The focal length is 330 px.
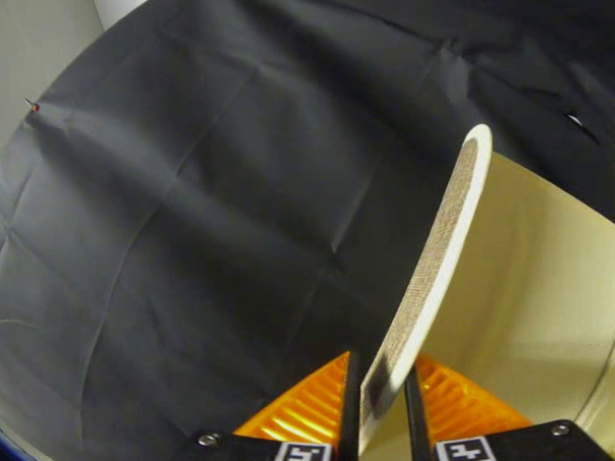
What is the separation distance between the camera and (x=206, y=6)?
2.633ft

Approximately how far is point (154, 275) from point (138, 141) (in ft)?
1.231

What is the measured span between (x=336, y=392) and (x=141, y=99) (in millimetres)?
937

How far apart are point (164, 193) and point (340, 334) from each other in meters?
0.528

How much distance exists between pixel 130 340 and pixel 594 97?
134.6cm

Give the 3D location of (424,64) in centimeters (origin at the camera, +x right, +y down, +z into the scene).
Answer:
(26.0, -45.8, 67.0)

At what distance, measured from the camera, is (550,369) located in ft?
0.499

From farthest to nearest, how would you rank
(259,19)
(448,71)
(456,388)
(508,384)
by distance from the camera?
(259,19)
(448,71)
(508,384)
(456,388)

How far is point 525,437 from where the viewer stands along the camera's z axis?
5.8cm

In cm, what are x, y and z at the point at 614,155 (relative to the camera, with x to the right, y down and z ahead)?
(81.6, -23.2, 59.6)

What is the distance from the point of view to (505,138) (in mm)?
670

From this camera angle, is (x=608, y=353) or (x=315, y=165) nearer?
(x=608, y=353)

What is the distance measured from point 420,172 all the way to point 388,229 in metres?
0.164

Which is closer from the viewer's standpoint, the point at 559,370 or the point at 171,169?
the point at 559,370

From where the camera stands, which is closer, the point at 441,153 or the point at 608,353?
the point at 608,353

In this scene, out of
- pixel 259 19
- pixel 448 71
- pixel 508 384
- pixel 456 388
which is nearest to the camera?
pixel 456 388

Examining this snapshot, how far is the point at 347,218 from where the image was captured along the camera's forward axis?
0.693 meters

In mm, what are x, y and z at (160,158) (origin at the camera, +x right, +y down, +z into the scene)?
(-365, -191, 741)

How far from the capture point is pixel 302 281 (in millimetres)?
685

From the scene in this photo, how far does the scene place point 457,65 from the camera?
640 millimetres

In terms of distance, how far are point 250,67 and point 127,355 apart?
34.75 inches

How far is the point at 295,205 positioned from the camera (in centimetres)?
70.5

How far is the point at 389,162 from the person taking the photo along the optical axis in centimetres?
69.9
